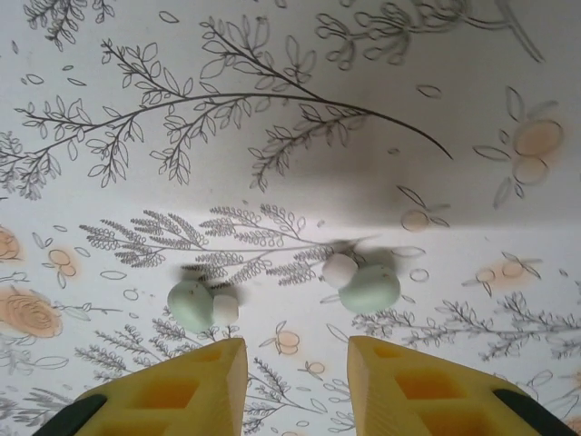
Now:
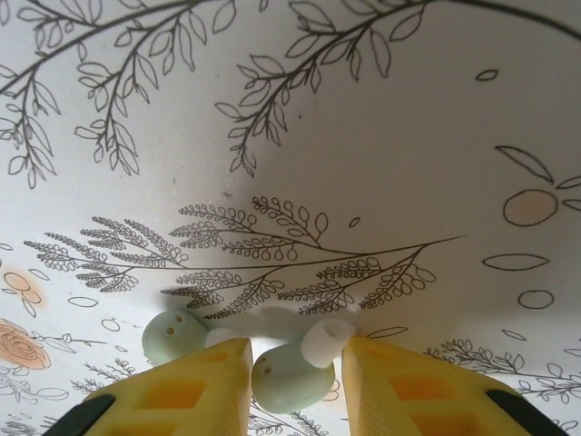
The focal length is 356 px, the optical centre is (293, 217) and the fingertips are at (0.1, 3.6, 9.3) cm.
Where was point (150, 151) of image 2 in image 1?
[199, 170]
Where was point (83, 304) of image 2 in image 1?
[112, 277]
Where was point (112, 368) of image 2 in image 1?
[119, 333]
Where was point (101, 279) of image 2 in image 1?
[135, 256]
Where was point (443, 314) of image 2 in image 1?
[368, 285]
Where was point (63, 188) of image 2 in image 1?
[127, 189]
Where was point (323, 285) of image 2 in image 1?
[297, 264]
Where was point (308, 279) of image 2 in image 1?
[288, 259]
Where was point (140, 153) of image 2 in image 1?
[192, 171]
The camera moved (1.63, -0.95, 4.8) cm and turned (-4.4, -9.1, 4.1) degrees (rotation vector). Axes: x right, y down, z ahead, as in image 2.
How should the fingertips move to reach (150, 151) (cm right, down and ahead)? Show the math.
Match in image 1: (199, 170)
Lens distortion: small
With the camera's turn undone = (199, 170) rotated by (4.4, 9.1, -4.1) degrees = (253, 148)
Shift in x = 253 - 150 = 103 px
Pixels from centre = 253 - 293 = -40 px
Depth = (focal length * move right - pixels from centre * move ahead) / shift = (356 * 1.63 - (-40) * 4.8) / 103 = (580.28 - (-192)) / 103 = 772.28 / 103 = 7.5 cm
Right of the camera = (x - centre x) * depth / focal length = (150 - 293) * 7.5 / 356 = -3.0 cm
Down from the camera = (y - centre y) * depth / focal length = (151 - 217) * 7.5 / 356 = -1.4 cm
From the fingertips = (right, down, depth) - fingertips = (-3.0, -1.4, 7.5) - (0.1, 3.6, 9.3) = (-3.1, -5.0, -1.8) cm
Would the fingertips close on that exact spot? no
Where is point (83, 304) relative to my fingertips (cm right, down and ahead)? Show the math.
Match in image 1: (112, 277)
Lens distortion: small
With the camera's turn undone = (112, 277) rotated by (4.4, 9.1, -4.1) degrees = (183, 256)
Shift in x = 183 - 83 = 100 px
Pixels from centre = 183 - 293 = -110 px
Depth = (focal length * move right - pixels from centre * move ahead) / shift = (356 * 1.63 - (-110) * 4.8) / 100 = (580.28 - (-528)) / 100 = 1108.28 / 100 = 11.1 cm
Right of the camera = (x - centre x) * depth / focal length = (83 - 293) * 11.1 / 356 = -6.5 cm
Down from the camera = (y - centre y) * depth / focal length = (304 - 217) * 11.1 / 356 = 2.7 cm
From the fingertips = (right, down, depth) - fingertips = (-6.5, 2.7, 11.1) - (0.1, 3.6, 9.3) = (-6.6, -0.9, 1.8) cm
Would the fingertips close on that exact spot? no
